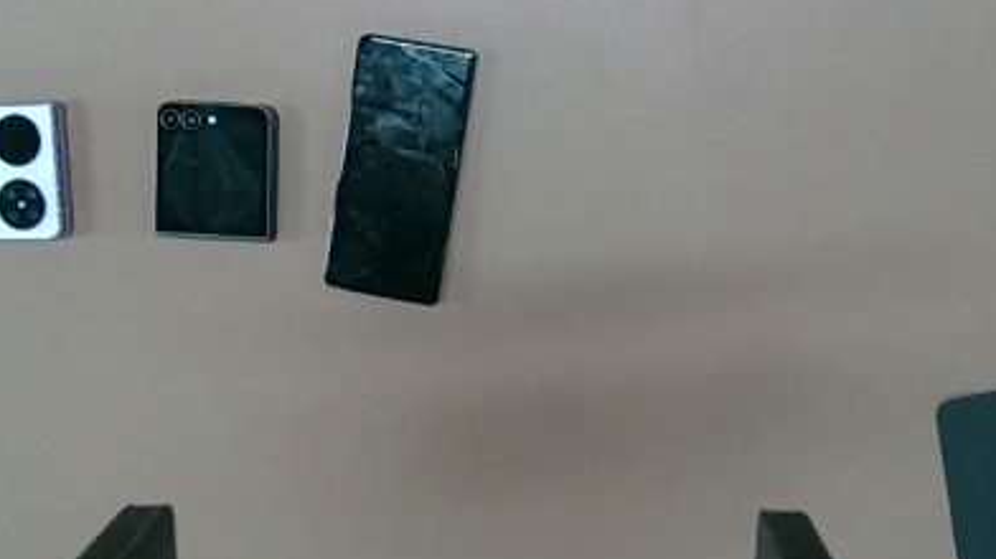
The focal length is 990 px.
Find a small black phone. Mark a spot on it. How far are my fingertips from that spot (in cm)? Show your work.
Where the fingertips would meet: at (469, 533), depth ≈ 16.4 cm
Small black phone: at (412, 87), depth ≈ 58.7 cm
Forward = object depth - fingertip depth = 58.7 - 16.4 = 42.3 cm
Right of the fingertips ≈ -6.0 cm
Down from the fingertips ≈ -10.6 cm
Straight-line distance = √(forward² + right² + down²) = √(42.3² + (-6.0)² + (-10.6)²) = 44.0 cm
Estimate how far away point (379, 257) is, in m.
0.600
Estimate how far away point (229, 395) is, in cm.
62.6
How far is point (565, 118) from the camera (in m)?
0.595
